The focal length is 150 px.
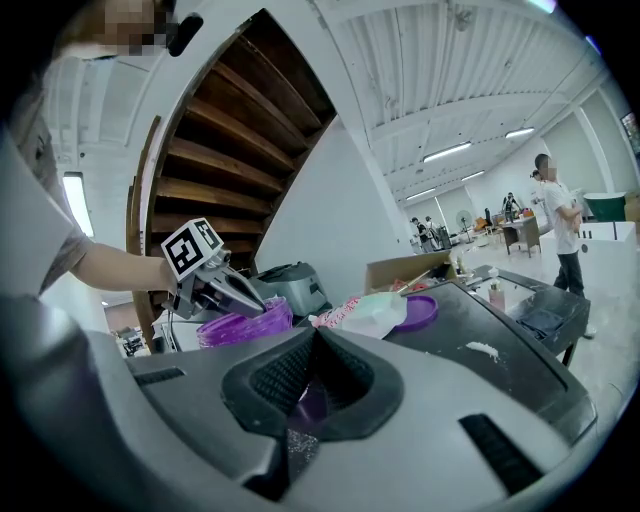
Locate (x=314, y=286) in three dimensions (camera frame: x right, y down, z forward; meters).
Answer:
(-0.057, 0.282, 1.283)

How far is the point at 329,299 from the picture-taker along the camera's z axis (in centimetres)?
158.5

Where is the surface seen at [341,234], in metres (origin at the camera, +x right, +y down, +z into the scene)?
(0.202, -0.193, 1.473)

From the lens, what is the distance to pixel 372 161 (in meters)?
1.722

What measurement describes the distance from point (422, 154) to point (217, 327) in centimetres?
403.2

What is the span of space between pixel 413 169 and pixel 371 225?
3092 mm

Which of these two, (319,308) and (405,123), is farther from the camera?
(405,123)

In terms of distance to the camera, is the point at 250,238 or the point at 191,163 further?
the point at 250,238

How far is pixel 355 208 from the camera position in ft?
4.628

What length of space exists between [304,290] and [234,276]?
923 mm

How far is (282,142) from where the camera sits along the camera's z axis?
1.249 m

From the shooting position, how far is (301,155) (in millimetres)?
1492

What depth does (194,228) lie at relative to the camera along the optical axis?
17.9 centimetres

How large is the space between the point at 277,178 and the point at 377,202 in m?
1.110

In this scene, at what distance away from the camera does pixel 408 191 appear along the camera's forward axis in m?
3.880

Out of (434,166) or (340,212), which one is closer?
(340,212)

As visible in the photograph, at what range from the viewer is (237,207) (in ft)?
4.187
